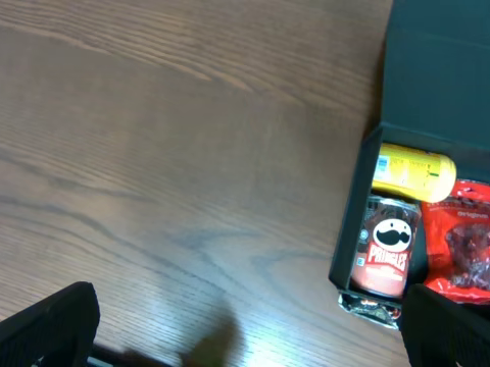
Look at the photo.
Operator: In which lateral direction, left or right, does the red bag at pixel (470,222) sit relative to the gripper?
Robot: right
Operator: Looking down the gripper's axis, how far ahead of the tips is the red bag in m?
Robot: 0.243 meters
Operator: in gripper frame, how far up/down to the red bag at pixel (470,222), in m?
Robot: down 0.130 meters
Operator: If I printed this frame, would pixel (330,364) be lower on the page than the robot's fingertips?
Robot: yes
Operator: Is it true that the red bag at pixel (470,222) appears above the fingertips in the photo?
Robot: yes
